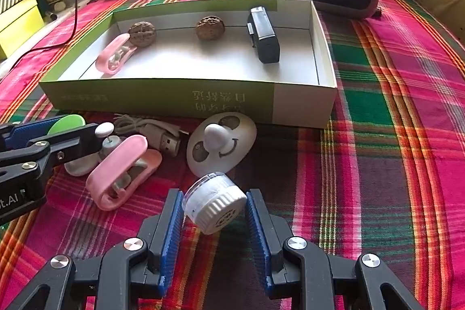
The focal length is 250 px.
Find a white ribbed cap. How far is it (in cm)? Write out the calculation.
Pixel: (214, 201)
Endpoints: (192, 222), (234, 183)
Span in the image = √((234 − 192)² + (222 − 183)²) = 57 px
True span ≈ 2.6 cm
Distance = focal length × true span ÷ span in the image = 250 × 2.6 ÷ 57 = 11.4 cm
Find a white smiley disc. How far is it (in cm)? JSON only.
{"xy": [222, 142], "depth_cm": 13.1}
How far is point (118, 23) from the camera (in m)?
0.284
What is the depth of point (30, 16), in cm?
42.5
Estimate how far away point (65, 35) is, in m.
0.358
